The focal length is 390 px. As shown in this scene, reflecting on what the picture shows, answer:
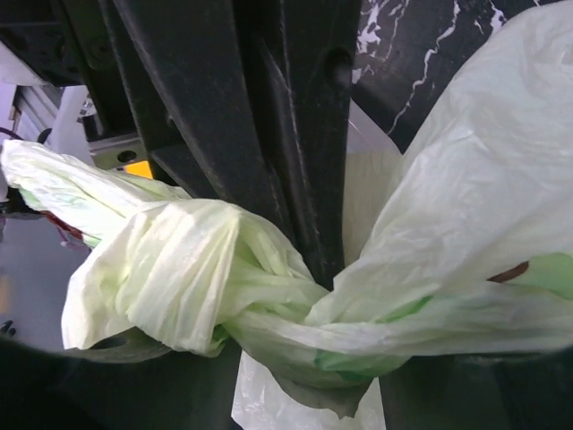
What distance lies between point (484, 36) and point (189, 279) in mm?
282

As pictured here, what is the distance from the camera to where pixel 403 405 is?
0.300 ft

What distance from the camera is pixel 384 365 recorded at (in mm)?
80

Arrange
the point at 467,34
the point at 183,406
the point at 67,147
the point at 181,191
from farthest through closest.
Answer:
the point at 67,147 > the point at 467,34 > the point at 181,191 > the point at 183,406

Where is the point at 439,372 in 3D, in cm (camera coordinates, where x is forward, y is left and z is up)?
(6.7, -2.7, -2.8)

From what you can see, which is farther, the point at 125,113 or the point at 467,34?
the point at 467,34

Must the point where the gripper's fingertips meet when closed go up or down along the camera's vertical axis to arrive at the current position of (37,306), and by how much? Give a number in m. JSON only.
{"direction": "down", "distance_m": 0.144}

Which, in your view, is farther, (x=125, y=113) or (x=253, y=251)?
(x=125, y=113)

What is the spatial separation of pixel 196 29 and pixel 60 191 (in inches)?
2.43

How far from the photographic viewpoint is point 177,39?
0.242 ft

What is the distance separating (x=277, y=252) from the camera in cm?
9.0

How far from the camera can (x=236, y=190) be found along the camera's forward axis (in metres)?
0.088

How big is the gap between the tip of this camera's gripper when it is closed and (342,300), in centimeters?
6.2

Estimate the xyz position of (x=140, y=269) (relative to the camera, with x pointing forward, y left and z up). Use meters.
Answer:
(0.086, 0.031, -0.012)

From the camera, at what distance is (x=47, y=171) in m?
0.109

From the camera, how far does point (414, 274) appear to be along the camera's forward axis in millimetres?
90

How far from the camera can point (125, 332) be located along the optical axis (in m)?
0.081

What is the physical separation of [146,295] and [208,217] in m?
0.020

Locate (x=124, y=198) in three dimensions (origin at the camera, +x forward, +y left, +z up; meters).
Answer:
(0.099, 0.040, 0.004)

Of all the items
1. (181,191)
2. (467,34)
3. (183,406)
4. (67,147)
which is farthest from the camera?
(67,147)

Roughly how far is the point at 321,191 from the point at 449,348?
0.044 meters

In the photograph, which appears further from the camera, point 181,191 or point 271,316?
point 181,191

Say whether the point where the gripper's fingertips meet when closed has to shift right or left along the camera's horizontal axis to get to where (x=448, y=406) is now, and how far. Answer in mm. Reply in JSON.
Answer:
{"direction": "right", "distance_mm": 18}

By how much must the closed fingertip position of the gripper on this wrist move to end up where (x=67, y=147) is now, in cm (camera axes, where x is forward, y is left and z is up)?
(29.0, 24.7, 9.4)

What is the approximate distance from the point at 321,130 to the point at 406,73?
24.7 centimetres

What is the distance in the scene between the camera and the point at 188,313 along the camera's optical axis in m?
0.080
